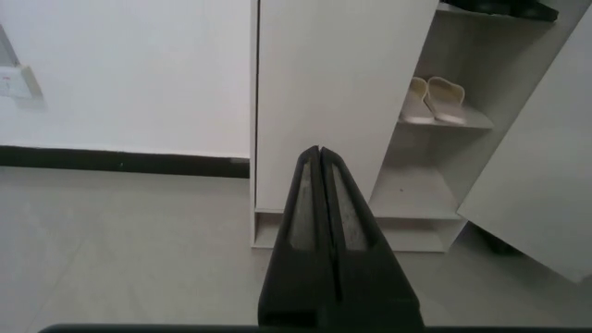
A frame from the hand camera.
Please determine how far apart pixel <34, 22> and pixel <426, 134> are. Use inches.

approx. 35.7 in

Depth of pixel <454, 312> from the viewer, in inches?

approx. 24.5 in

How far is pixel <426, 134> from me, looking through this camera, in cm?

approx. 78.6 cm

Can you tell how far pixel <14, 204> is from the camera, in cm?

approx. 71.2 cm

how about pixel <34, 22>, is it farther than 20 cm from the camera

yes

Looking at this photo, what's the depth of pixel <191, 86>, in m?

approx. 0.683 m

